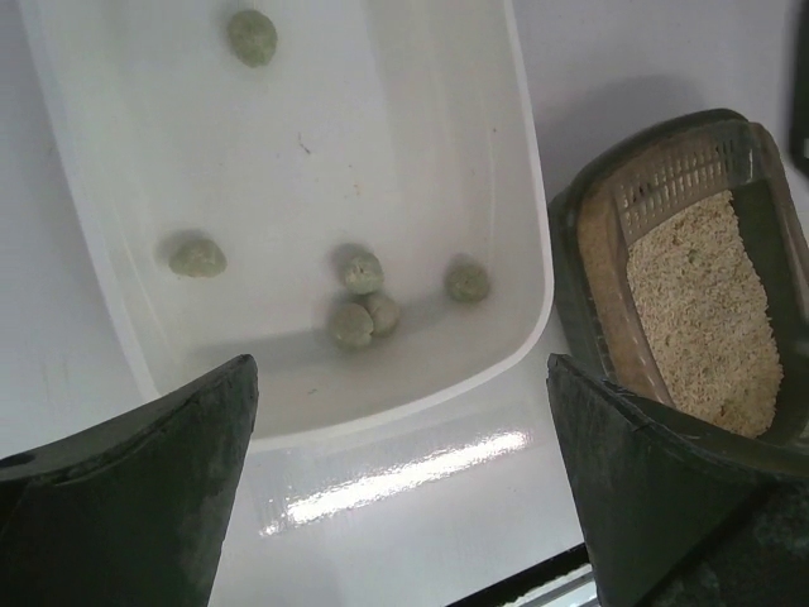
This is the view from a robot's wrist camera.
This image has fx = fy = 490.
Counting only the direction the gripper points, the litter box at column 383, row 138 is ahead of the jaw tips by twenty-six centimetres.
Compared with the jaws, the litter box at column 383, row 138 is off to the left.
